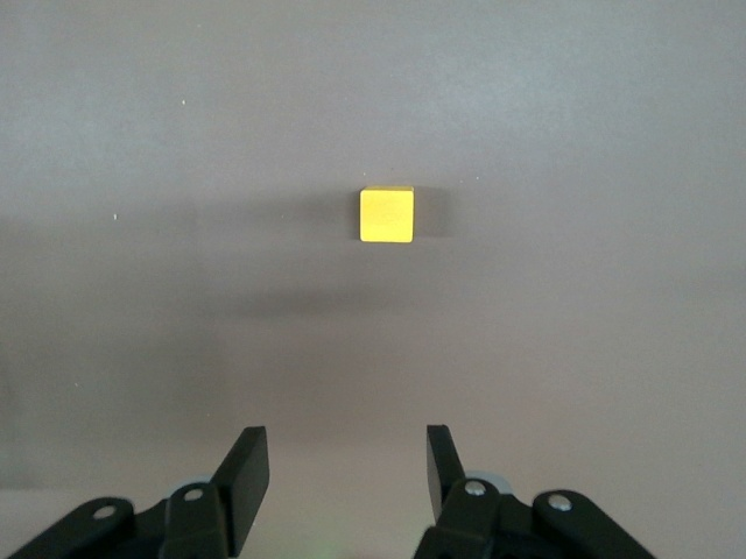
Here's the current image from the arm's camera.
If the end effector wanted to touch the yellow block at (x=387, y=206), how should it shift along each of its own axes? 1.0 inches right; 3.9 inches up; 10.9 inches forward
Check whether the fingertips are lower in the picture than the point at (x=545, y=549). No
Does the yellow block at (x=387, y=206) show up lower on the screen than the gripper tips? No
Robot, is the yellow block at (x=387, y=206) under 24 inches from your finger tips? Yes
